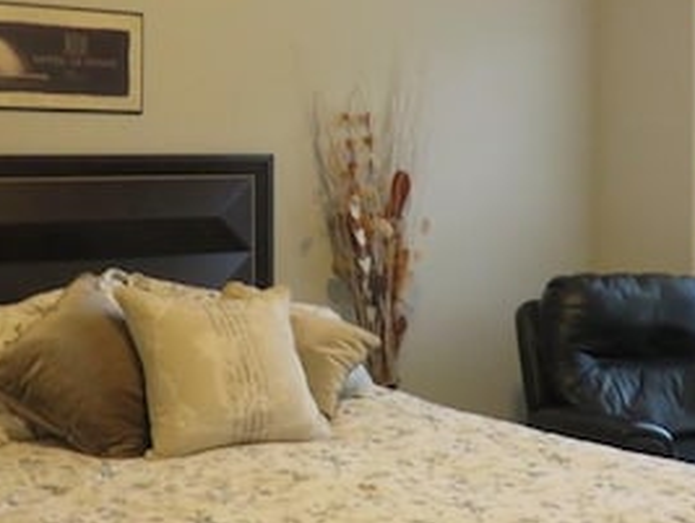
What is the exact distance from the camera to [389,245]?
4319 mm

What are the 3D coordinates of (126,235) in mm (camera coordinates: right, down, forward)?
(-677, -81, 3724)

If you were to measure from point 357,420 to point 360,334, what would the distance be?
0.30m

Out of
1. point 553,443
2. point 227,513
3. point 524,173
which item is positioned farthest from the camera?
point 524,173

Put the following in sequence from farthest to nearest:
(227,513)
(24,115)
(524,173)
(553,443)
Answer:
(524,173) > (24,115) > (553,443) > (227,513)

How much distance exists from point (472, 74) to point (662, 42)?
0.80m

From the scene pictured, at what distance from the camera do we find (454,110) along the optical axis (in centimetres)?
465

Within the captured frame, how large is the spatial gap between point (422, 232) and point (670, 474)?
2.05 metres

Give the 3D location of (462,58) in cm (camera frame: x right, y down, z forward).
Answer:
(44, -78, 466)

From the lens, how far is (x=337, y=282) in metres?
4.32

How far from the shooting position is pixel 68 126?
3.70 meters

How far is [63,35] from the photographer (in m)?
3.67

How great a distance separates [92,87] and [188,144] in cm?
39

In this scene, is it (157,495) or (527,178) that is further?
(527,178)

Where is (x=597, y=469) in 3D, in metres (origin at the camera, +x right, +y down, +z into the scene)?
(0.54, 0.45, 2.70)

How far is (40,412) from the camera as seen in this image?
2.87m

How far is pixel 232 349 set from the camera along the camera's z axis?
2958 mm

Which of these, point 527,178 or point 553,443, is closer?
point 553,443

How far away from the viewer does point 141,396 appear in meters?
2.89

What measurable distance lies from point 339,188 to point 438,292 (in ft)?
2.06

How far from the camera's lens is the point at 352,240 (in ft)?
14.0

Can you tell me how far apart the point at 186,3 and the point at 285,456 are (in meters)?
1.75

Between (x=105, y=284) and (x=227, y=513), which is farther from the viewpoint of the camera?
(x=105, y=284)
